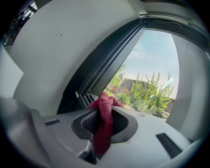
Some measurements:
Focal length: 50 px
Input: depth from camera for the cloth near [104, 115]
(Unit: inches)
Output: Around 3.1 inches.
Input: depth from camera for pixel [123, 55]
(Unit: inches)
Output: Around 8.1 inches.
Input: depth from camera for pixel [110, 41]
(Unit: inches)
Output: Around 6.6 inches.
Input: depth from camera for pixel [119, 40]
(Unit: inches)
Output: Around 6.5 inches.
